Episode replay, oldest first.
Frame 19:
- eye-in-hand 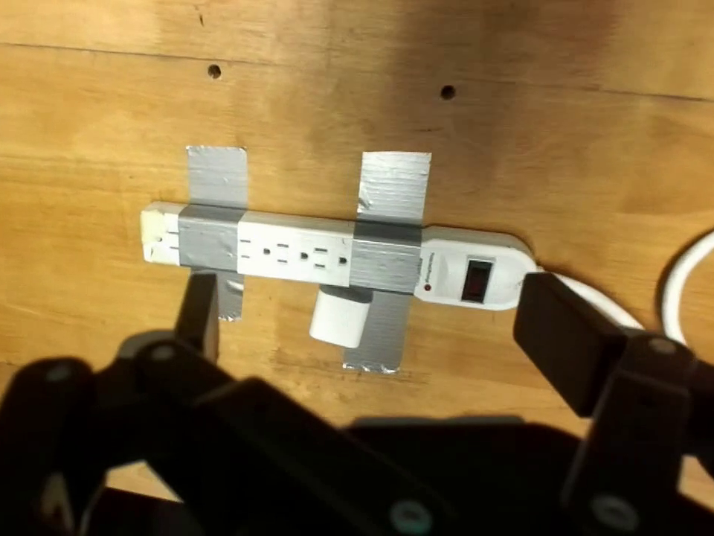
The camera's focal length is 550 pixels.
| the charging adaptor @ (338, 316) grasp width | 4.0cm |
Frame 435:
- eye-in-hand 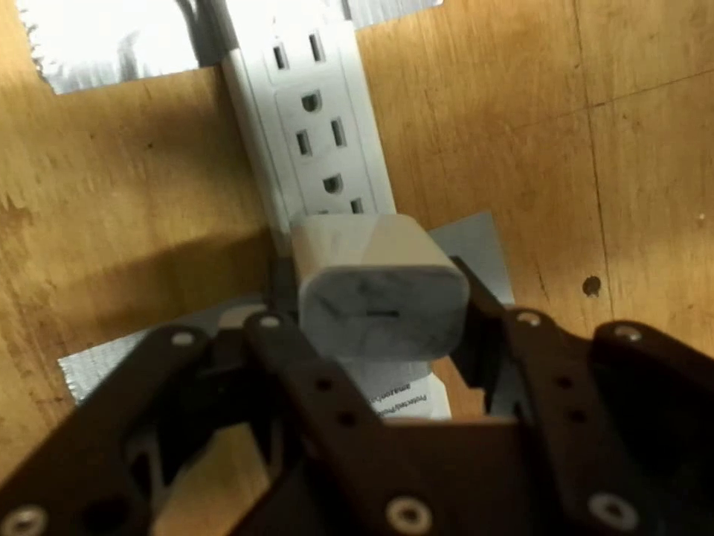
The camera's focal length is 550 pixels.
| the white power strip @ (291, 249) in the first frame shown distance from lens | 40.1cm |
